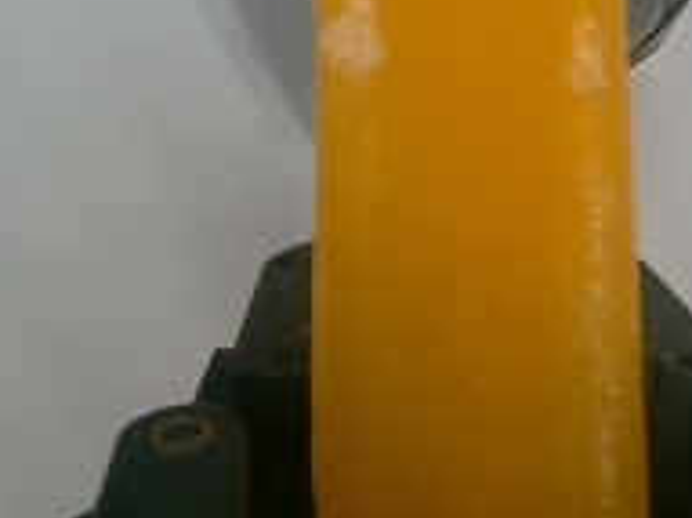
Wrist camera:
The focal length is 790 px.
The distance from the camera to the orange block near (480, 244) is 7.2 cm.
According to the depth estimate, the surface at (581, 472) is 6.9 cm from the camera.
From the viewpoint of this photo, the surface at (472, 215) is 7.2 cm away.
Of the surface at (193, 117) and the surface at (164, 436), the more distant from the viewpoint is the surface at (193, 117).
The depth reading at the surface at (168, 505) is 6.4 cm.
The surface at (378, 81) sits 7.5 cm from the camera.
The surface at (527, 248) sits 7.2 cm from the camera.
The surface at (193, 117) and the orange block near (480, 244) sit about 16.2 cm from each other.
